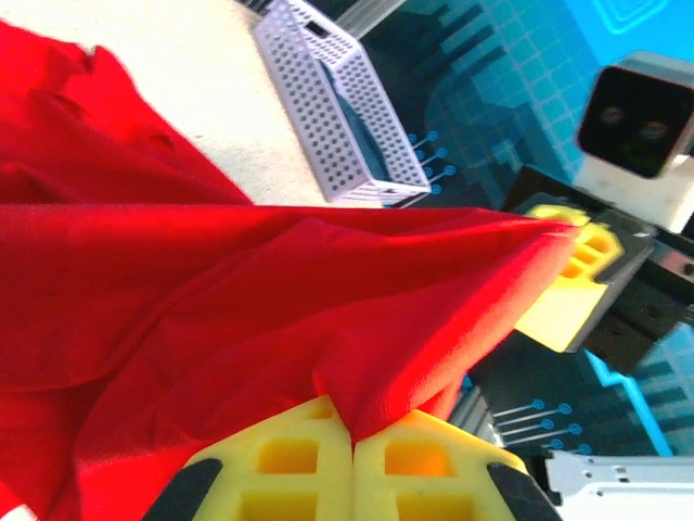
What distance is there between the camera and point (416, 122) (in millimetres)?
796

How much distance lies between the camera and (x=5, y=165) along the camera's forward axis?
274 millimetres

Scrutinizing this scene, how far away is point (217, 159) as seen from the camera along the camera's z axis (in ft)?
1.54

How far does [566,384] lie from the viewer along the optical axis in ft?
2.33

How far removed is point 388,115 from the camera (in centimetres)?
80.8

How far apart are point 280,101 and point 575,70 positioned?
1.530 feet

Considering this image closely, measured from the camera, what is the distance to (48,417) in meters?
0.22

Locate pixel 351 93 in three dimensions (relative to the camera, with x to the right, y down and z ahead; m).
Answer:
(0.010, -0.331, 0.841)

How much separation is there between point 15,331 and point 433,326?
21.3cm

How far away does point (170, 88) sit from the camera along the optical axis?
457 millimetres

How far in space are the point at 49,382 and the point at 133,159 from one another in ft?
0.62

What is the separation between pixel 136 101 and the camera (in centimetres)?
38.8

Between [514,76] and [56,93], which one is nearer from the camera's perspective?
[56,93]

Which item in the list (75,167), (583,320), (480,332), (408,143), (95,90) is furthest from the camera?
(408,143)

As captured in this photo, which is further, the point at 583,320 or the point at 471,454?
the point at 583,320

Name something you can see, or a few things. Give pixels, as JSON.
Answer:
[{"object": "red cloth", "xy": [217, 282]}]

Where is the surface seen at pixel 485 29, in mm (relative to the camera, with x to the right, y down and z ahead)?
(238, -396, 720)

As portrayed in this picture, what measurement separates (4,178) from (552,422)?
808 millimetres
